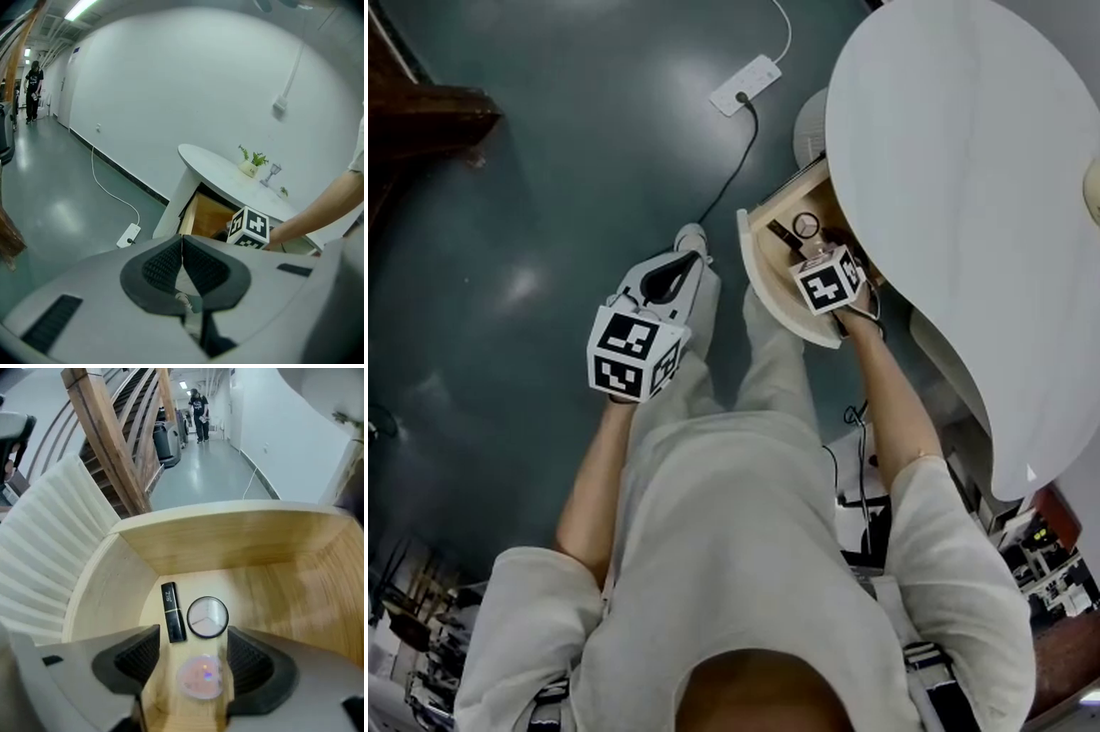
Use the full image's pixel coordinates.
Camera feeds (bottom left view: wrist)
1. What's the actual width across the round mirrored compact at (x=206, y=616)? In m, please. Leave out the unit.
0.051
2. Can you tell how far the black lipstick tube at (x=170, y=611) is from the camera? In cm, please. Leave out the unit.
14.6
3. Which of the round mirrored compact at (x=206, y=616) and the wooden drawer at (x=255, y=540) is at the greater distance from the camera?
round mirrored compact
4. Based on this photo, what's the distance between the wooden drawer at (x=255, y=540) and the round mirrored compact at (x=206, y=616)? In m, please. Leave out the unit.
0.104
